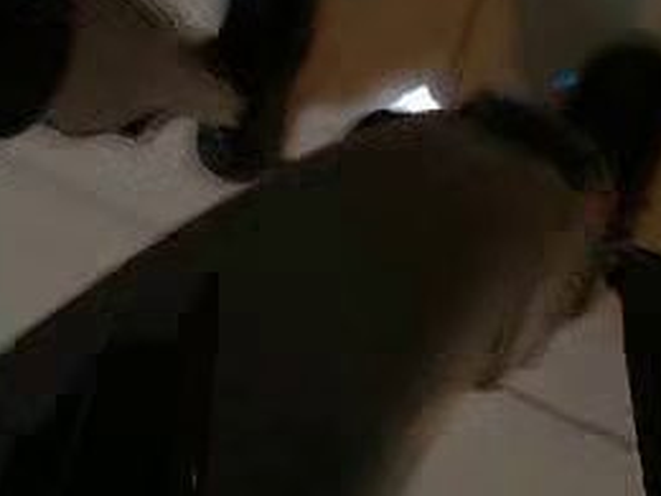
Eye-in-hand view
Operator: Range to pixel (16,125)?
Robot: About 392 mm
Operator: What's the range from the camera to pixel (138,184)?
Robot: About 778 mm
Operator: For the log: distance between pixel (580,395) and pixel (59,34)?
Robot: About 420 mm
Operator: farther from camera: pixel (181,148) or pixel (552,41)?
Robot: Pixel (181,148)
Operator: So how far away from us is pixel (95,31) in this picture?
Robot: About 420 mm
